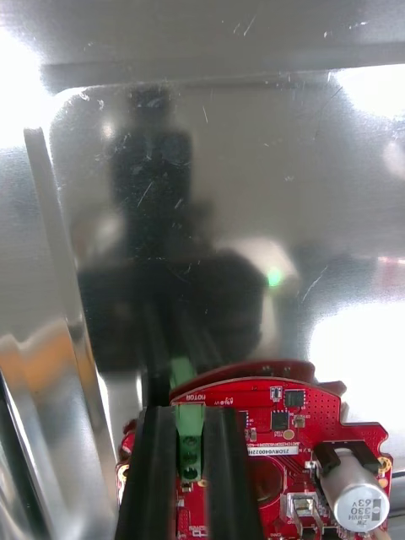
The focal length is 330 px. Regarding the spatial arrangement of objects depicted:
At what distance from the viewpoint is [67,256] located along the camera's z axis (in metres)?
0.088

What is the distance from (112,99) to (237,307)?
2.55 inches

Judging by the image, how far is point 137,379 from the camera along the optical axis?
0.336 feet

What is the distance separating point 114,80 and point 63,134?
0.018m

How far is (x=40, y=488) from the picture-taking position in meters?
0.110

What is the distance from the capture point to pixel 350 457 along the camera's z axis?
0.104 meters

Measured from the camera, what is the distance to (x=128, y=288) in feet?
0.306

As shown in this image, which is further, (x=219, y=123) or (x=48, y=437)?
(x=48, y=437)

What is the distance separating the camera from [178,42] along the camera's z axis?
0.251ft

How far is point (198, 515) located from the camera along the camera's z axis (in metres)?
0.108

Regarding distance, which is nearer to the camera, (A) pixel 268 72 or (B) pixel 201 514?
(A) pixel 268 72

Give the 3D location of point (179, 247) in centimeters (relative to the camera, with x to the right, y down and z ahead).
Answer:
(-0.4, -0.4, 9.1)

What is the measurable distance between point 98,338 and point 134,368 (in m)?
0.015

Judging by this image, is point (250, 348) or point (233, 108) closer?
point (233, 108)

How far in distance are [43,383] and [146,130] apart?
0.079m

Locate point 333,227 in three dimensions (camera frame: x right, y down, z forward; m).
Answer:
(0.040, -0.010, 0.095)

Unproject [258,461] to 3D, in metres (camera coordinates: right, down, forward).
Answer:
(0.021, 0.066, 0.109)

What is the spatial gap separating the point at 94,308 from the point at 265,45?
0.265ft

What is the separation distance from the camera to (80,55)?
75mm

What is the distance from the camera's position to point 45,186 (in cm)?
8.2

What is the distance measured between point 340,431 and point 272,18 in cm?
12.2
